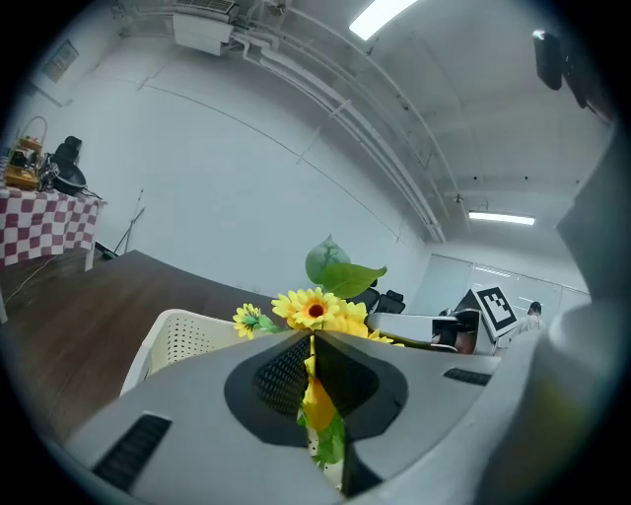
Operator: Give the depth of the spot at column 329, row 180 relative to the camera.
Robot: 1.9 m, roughly.
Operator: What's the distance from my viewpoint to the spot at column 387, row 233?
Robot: The depth is 2.7 m.
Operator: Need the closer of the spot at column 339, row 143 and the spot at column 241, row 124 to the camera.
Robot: Closer: the spot at column 241, row 124
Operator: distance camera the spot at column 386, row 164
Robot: Close to 1.8 m.
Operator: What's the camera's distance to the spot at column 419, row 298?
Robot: Its depth is about 3.1 m.
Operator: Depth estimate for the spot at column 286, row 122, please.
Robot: 1.5 m.
